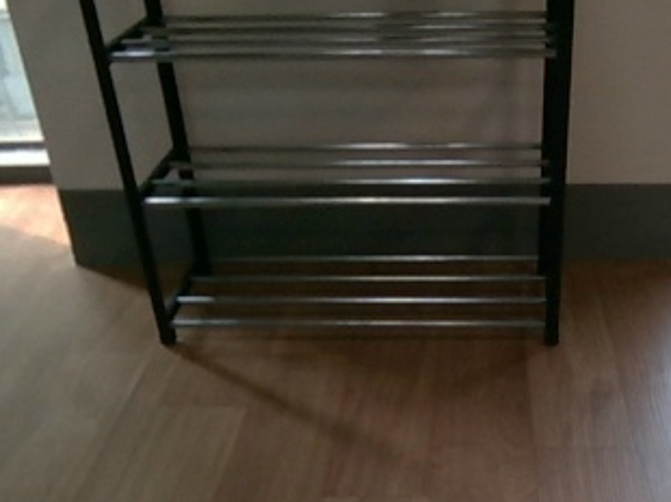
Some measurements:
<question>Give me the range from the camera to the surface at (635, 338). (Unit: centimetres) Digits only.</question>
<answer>101.8</answer>
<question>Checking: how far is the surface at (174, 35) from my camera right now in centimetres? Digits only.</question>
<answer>113.3</answer>
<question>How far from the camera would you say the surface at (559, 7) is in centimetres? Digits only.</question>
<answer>93.8</answer>
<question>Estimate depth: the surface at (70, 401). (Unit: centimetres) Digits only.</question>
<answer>101.7</answer>
